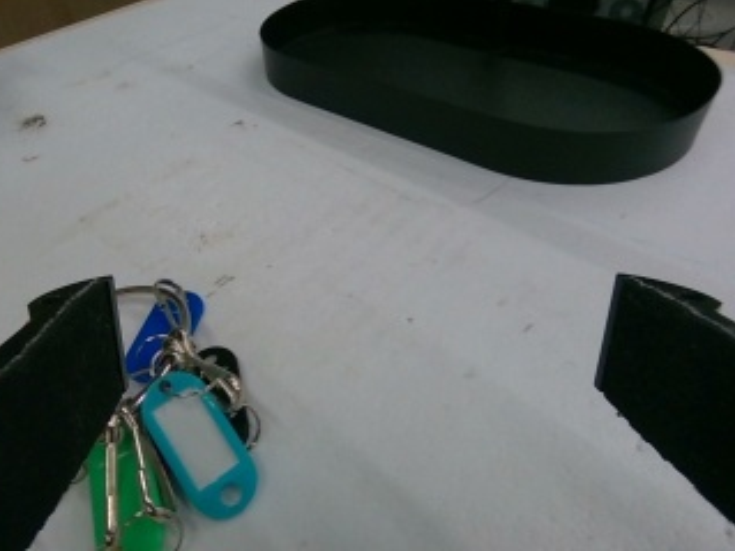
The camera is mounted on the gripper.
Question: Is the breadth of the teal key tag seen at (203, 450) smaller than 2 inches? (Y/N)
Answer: Y

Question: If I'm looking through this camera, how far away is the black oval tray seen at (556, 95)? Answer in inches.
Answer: The depth is 12.4 inches.

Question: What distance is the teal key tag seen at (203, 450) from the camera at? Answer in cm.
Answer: About 15.4 centimeters from the camera.

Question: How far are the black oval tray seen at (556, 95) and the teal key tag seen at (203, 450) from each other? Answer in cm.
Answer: Around 30.0 centimeters.

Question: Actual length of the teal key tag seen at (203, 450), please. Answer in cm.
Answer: I make the teal key tag seen at (203, 450) about 4.8 centimeters.

